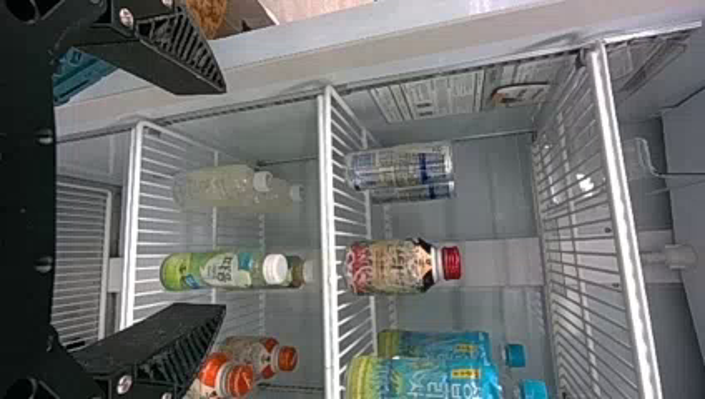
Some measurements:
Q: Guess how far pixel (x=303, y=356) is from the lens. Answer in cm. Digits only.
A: 73.6
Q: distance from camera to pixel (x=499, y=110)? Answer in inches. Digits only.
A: 21.5
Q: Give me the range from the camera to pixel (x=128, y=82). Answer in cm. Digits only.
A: 43.2
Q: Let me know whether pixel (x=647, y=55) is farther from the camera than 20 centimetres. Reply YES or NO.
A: YES
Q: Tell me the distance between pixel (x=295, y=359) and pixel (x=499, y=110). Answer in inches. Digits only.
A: 20.4
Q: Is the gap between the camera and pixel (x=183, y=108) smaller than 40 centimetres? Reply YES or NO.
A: NO
